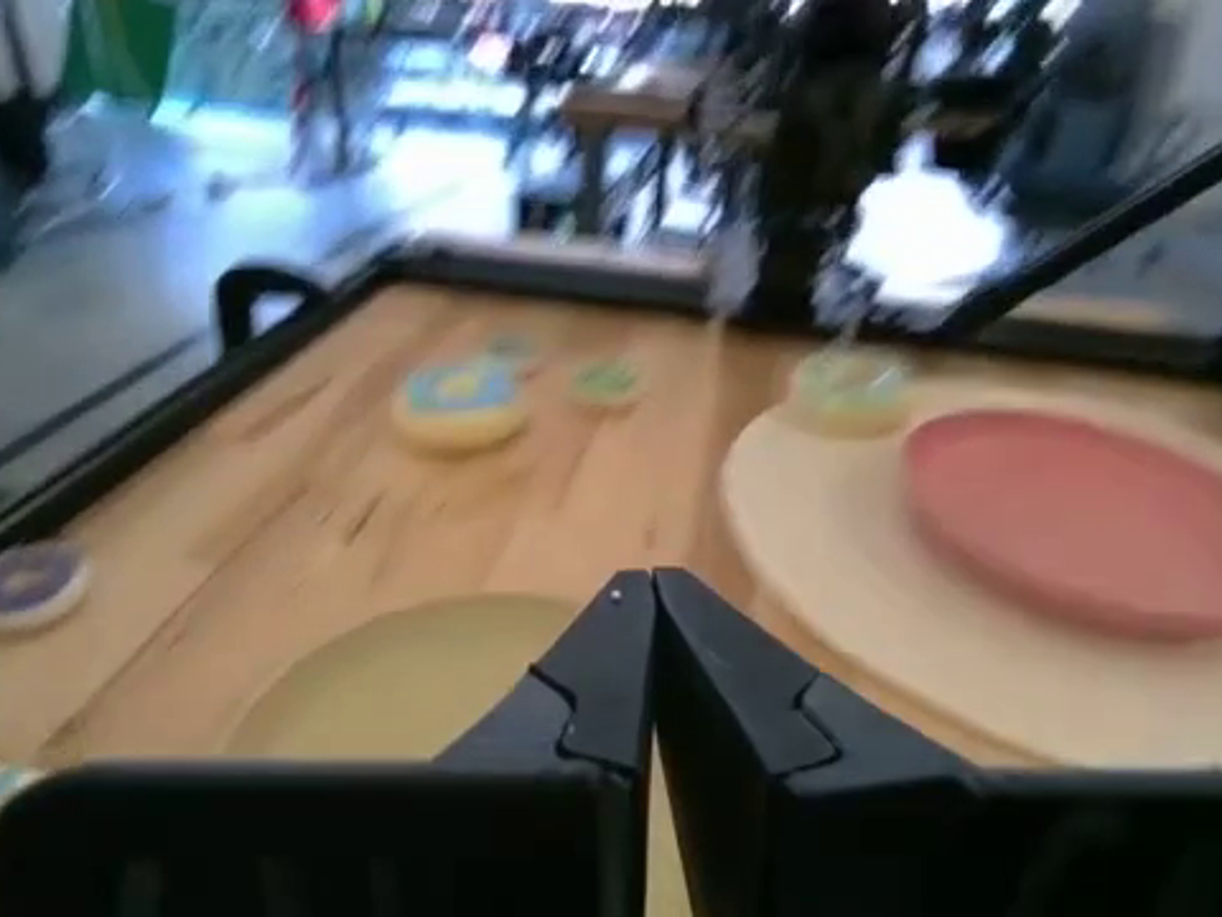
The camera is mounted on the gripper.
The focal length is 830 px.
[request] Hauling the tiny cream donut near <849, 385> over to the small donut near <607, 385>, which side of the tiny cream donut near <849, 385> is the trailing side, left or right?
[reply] right
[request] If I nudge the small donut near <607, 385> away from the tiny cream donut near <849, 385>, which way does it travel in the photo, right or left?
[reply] left
